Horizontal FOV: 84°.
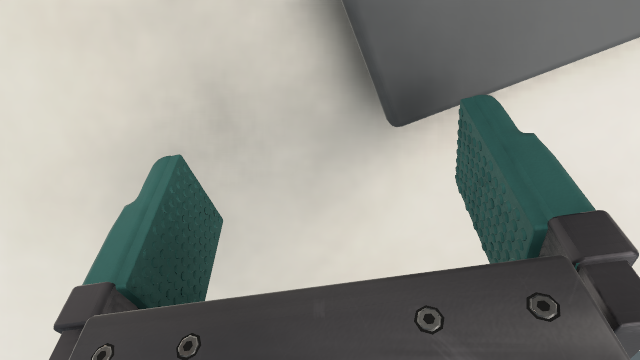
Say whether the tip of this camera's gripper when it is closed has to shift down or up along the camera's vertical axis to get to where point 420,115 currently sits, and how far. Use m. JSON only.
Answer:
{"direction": "up", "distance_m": 0.021}

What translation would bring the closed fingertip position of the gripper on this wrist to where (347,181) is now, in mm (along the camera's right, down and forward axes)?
(13, 5, 57)

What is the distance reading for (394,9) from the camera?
0.113 meters

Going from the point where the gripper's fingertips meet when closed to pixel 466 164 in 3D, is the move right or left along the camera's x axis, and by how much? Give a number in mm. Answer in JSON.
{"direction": "right", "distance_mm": 47}

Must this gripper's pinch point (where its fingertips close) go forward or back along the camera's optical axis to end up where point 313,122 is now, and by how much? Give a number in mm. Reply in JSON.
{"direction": "forward", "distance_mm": 33}

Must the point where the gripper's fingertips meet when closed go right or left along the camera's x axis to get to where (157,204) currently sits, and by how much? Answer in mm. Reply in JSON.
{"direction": "left", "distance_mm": 51}

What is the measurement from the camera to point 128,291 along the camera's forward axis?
0.293 feet

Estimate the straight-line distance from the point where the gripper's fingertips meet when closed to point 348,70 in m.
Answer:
0.046

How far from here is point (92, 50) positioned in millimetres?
140

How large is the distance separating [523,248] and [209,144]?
0.137 metres

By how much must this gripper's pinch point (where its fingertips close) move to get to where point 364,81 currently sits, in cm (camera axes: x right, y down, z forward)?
(1.7, -3.7, 2.0)

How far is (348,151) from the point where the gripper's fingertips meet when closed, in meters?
0.047

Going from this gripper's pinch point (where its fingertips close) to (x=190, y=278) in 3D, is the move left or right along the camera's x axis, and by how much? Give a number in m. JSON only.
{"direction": "left", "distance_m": 0.044}

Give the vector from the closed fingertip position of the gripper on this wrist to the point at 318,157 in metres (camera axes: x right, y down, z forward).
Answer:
(-0.002, -0.007, 0.046)

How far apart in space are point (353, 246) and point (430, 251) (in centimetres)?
5.1

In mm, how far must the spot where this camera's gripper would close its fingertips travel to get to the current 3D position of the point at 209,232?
51

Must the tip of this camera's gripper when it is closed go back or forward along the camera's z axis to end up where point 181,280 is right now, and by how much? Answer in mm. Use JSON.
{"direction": "back", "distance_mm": 19}

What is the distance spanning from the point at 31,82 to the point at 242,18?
9.4 centimetres

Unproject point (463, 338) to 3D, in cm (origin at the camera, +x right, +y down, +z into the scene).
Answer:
(2.3, 2.5, 5.6)

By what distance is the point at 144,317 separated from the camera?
0.072 metres
